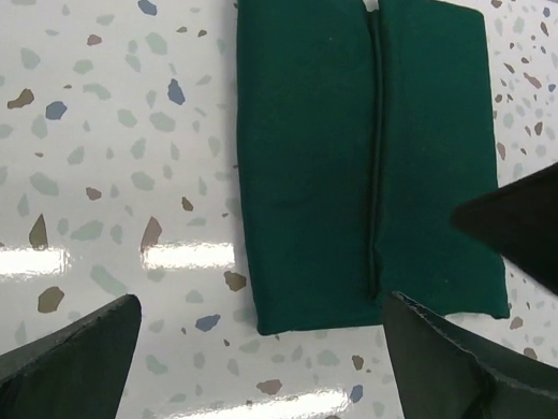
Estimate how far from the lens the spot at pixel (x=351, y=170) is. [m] About 0.354 meters from the camera.
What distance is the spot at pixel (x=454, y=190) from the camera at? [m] Approximately 0.386 meters.
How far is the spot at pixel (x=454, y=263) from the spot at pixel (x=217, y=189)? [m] Somewhere around 0.217 meters.
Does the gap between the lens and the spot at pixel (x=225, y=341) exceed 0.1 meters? Yes.
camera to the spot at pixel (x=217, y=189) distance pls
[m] The camera is 0.337 meters from the spot at pixel (x=217, y=189).
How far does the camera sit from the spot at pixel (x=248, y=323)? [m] Its depth is about 0.327 meters.
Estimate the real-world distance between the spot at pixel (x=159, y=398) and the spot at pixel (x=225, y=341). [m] Best guess: 0.061 meters.
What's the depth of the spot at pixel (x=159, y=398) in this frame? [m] Around 0.294 meters.
